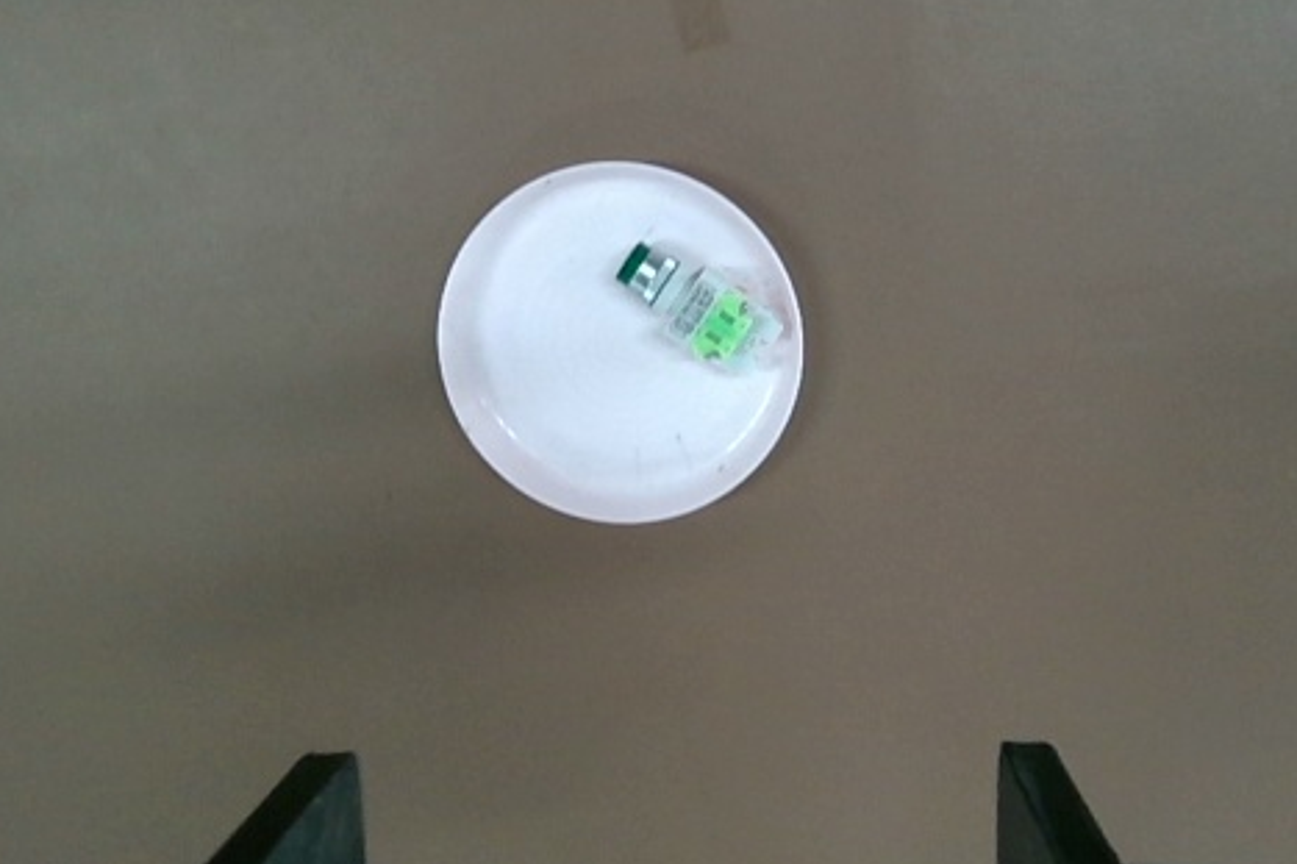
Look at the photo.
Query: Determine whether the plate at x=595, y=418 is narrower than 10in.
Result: Yes.
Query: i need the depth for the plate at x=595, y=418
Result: Depth: 56.8cm.
